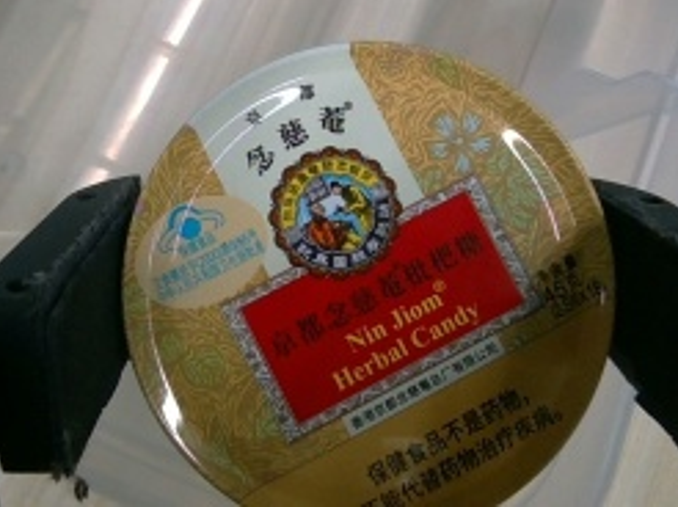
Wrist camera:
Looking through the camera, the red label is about 8 cm away.
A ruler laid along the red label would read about 3 cm.
